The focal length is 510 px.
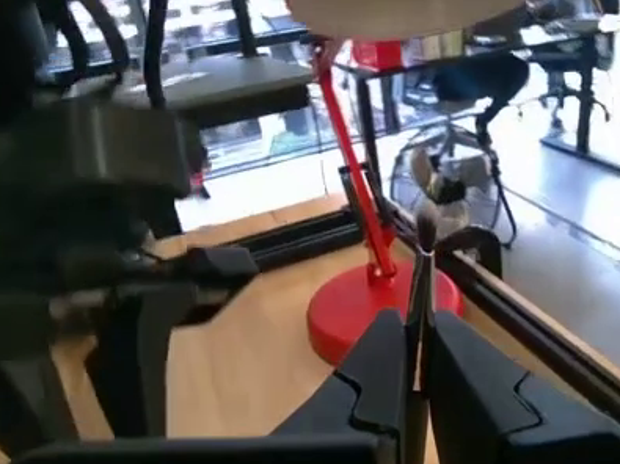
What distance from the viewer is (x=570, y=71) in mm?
3267

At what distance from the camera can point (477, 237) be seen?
54.1 centimetres

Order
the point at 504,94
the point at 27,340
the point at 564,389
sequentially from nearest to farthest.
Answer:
the point at 27,340 → the point at 564,389 → the point at 504,94

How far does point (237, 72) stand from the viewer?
1.15 metres

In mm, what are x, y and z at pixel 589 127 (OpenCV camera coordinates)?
(1865, -699, 3198)

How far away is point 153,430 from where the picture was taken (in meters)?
0.20

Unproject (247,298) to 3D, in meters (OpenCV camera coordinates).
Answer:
(-0.067, 0.074, 0.576)

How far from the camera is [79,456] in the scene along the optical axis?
0.04 metres

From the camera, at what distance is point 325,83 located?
1.685 feet

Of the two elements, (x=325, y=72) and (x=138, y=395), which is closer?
(x=138, y=395)

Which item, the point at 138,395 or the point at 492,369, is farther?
the point at 138,395

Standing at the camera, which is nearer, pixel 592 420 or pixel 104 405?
pixel 592 420

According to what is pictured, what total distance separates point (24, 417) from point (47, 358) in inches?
0.79

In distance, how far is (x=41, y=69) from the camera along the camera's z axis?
0.22 metres

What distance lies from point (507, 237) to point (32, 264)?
241.7cm

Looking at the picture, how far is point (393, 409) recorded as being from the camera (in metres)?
0.06

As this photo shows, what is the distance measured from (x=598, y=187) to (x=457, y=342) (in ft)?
10.04

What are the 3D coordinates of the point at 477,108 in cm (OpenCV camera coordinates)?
(109.8, -80.2, 321.5)

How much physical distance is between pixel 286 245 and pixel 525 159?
3041 mm

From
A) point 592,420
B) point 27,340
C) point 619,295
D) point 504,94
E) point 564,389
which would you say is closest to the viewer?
point 592,420

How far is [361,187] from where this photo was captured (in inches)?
18.68

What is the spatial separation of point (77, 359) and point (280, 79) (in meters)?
0.67

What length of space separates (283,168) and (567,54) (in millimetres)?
2027
